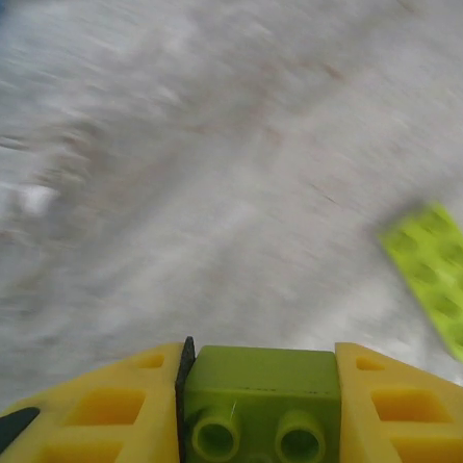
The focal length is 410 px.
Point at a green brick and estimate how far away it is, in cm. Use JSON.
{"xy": [260, 406], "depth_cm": 6.9}
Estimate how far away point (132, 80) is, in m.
0.249
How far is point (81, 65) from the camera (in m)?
0.259
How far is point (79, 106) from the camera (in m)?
0.255
